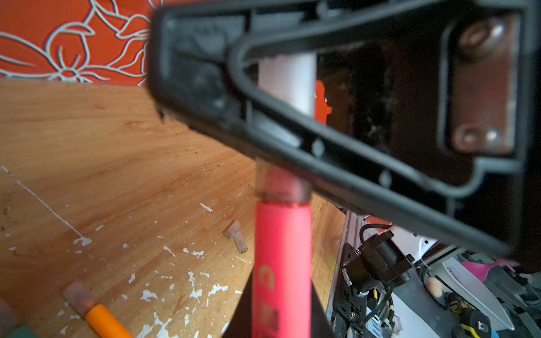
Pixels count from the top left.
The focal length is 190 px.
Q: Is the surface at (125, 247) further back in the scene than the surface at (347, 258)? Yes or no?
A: no
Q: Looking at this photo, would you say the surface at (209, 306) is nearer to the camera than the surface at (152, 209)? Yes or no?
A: yes
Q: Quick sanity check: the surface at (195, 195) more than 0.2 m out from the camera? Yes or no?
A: yes
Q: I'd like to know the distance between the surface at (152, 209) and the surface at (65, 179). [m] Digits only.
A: 0.124
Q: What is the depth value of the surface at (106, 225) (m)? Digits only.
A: 0.272
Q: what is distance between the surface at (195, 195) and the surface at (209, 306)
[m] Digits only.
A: 0.191
